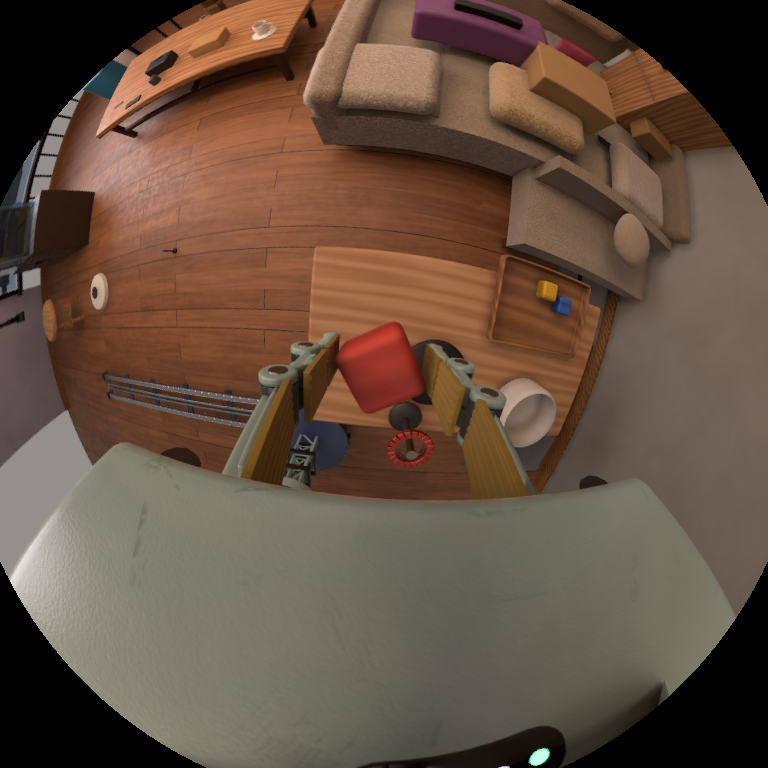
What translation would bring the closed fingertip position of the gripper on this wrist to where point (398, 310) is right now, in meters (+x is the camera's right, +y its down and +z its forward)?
(0.042, -0.188, 0.485)

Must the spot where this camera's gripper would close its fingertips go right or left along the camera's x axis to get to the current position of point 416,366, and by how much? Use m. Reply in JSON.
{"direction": "right", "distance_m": 0.025}

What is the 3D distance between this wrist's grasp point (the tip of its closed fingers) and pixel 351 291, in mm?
525

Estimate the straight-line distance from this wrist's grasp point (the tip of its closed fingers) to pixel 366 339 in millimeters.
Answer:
28

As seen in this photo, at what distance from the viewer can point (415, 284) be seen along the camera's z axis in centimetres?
65.5

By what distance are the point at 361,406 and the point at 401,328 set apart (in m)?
0.07

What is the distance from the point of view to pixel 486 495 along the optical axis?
3.40 inches

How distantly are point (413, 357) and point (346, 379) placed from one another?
0.05 m

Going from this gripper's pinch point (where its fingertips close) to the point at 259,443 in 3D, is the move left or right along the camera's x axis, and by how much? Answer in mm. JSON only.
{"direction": "left", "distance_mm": 38}

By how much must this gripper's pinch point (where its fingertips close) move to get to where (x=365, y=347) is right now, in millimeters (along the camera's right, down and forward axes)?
(-11, -10, -26)

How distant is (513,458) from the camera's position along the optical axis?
80mm

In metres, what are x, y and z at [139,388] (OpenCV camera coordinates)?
(-2.324, 0.043, 1.631)

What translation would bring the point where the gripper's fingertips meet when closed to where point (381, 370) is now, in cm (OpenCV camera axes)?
(0.0, 0.5, -2.1)

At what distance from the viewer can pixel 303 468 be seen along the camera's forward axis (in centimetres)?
121.2

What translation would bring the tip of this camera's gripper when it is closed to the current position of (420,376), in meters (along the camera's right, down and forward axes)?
(0.028, 0.009, -0.015)

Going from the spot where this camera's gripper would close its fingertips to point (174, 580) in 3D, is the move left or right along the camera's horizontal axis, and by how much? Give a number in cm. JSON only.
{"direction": "left", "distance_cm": 2.0}

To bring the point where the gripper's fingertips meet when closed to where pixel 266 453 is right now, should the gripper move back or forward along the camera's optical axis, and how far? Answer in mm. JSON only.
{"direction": "back", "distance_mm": 127}

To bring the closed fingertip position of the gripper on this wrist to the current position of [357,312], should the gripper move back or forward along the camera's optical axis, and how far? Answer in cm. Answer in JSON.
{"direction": "forward", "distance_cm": 48.5}

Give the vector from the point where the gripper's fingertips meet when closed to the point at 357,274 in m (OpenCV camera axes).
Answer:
(-0.070, -0.280, 0.442)

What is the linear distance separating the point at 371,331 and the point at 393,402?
0.190 ft
